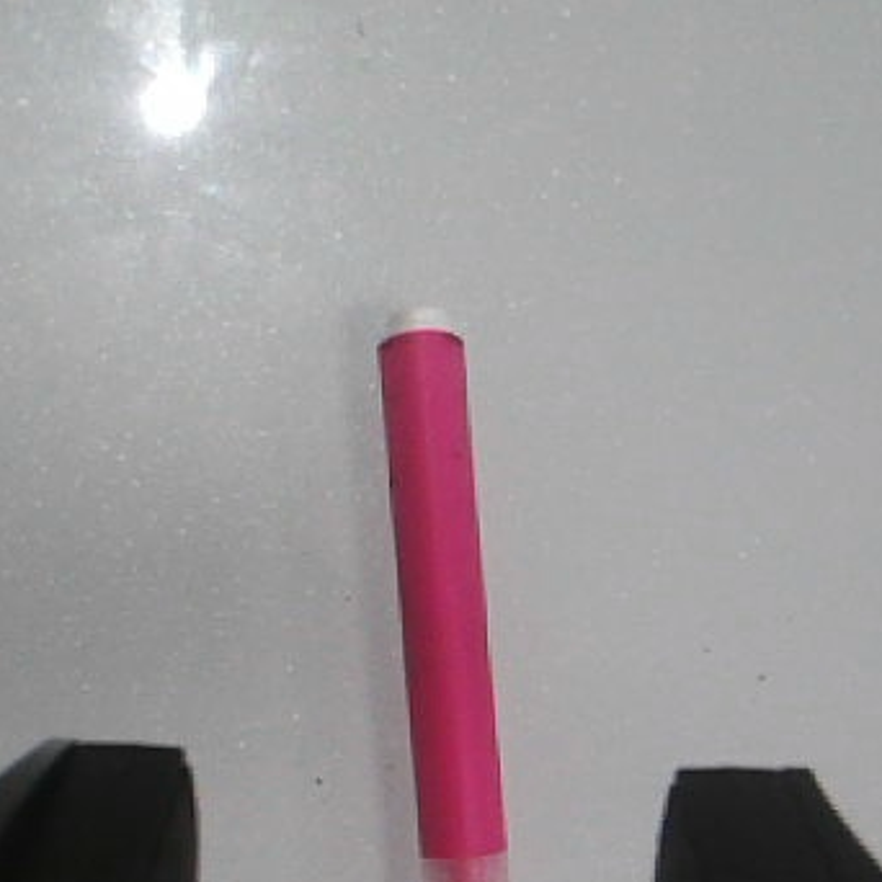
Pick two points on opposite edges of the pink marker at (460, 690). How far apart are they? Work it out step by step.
Physical size ≈ 1.4 cm
Edges: (409, 695), (491, 688)
Size in the image = √((491 − 409)² + (695 − 688)²) = 82 px
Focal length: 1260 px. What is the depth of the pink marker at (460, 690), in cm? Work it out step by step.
Depth = focal length × physical size ÷ size in the image = 1260 × 1.4 ÷ 82 = 21.5 cm
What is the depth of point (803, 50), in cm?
25.6
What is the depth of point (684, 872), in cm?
10.3
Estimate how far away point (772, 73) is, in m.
0.254
